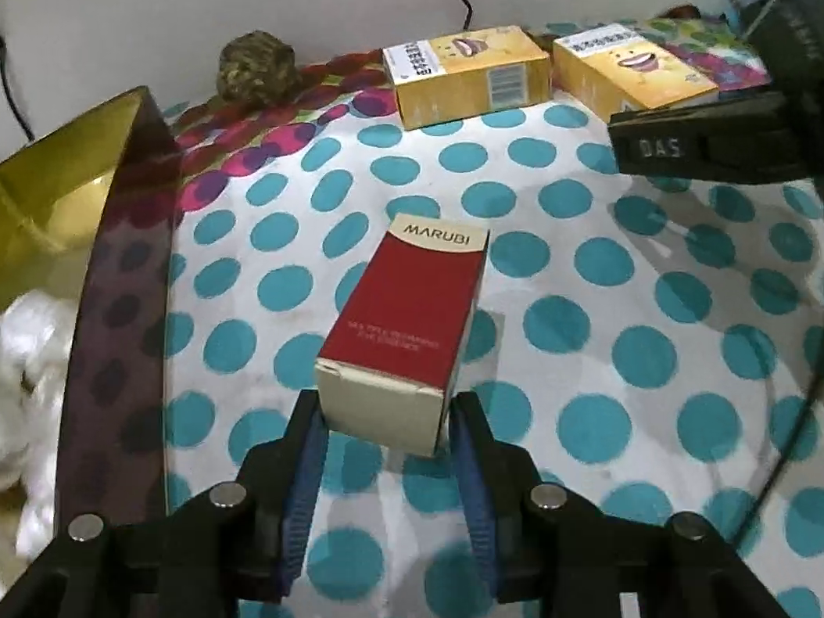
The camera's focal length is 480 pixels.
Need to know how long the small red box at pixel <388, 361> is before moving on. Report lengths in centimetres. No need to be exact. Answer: It comes to about 6cm.
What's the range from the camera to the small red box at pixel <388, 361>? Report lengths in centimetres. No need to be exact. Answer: Around 10cm.
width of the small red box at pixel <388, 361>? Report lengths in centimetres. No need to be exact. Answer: Best guess: 3cm.
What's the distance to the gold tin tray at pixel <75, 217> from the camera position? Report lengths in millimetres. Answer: The camera is 267mm from the gold tin tray at pixel <75, 217>.
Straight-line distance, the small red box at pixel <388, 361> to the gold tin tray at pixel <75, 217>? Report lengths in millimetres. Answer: About 274mm, straight-line.
